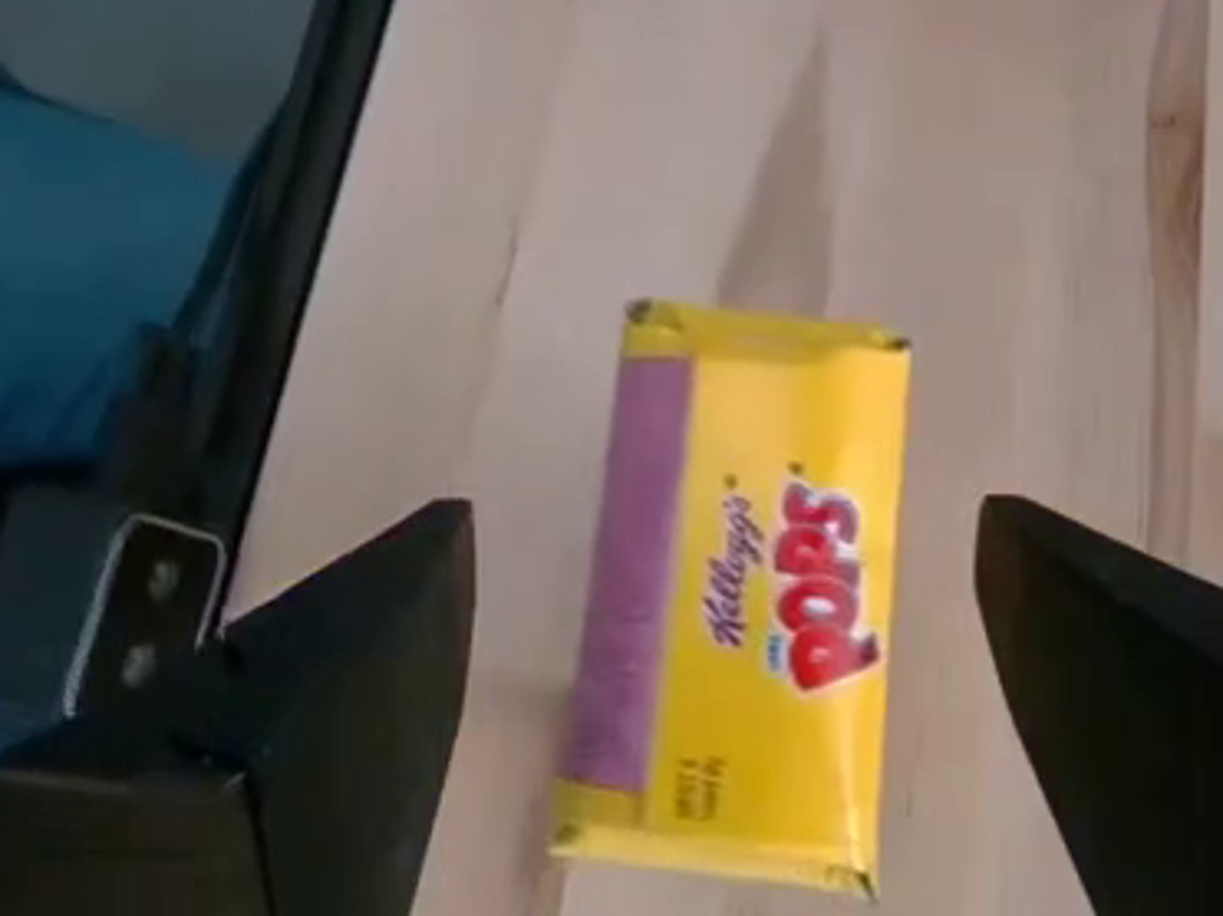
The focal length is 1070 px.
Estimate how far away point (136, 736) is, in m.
0.061
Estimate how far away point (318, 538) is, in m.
0.266
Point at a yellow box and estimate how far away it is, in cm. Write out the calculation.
Pixel: (730, 696)
Endpoints: (712, 870), (777, 317)
Size in the image = √((777 − 712)² + (870 − 317)²) = 557 px
True size ≈ 7.0 cm
Distance from the camera = focal length × true size / size in the image = 1070 × 7.0 / 557 = 13.4 cm
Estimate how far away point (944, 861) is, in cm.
23.9
